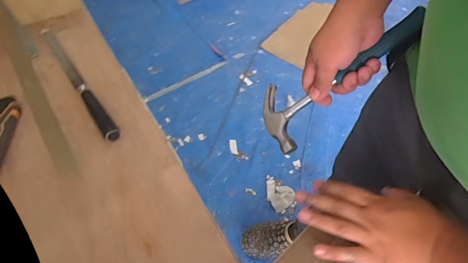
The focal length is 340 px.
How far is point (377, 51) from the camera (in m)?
0.435
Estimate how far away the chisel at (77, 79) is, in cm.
58.9
